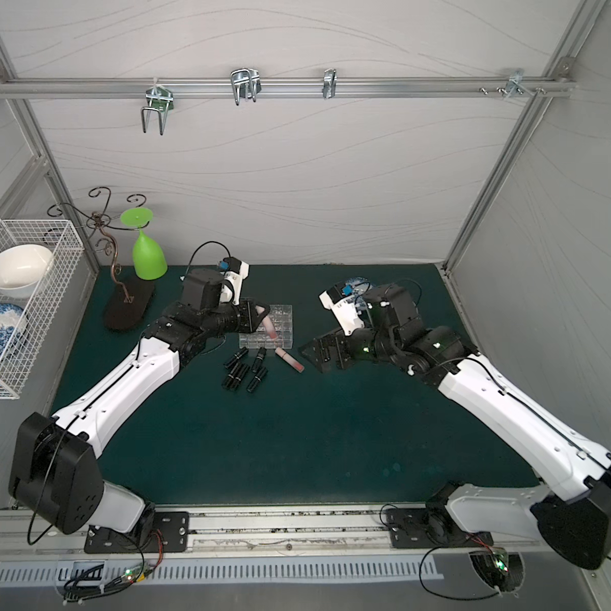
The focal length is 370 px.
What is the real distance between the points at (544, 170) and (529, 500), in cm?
76.2
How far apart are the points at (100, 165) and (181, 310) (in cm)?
59.5
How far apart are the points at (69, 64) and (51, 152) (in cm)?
22.8
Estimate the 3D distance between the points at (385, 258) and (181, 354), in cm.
93.7
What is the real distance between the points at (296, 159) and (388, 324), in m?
0.592
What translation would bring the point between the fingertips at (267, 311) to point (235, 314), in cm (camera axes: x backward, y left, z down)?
9.6, 6.3, 0.3
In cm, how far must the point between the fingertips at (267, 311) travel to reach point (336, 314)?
17.7
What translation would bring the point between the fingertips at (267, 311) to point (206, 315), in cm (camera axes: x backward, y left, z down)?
14.0, 11.1, 0.4
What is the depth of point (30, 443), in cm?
42.4
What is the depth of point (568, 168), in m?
0.843
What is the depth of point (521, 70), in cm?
77.5
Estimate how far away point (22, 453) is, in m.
0.432
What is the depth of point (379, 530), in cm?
76.4
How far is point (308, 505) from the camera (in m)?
0.782
